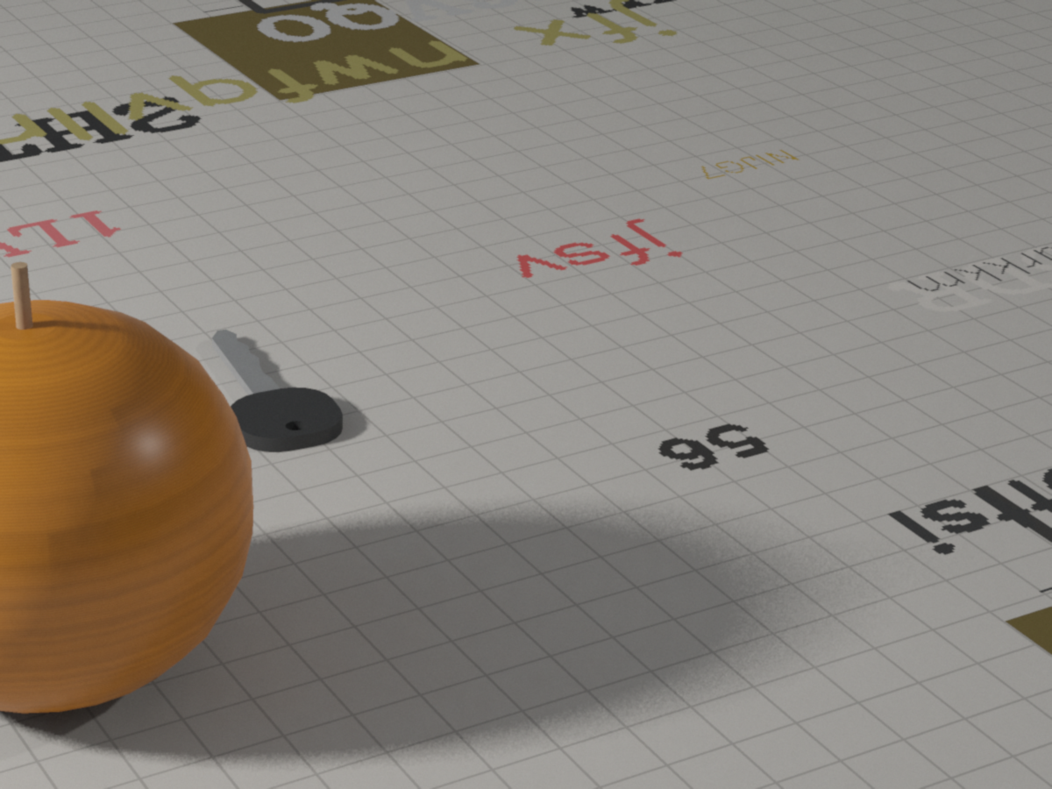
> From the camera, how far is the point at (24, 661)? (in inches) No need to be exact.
I'd say 15 inches.
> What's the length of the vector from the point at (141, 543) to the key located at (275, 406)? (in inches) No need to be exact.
It's about 5 inches.
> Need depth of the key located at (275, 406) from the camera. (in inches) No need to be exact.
Maybe 20 inches.
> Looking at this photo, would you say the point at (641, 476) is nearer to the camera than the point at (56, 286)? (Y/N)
Y
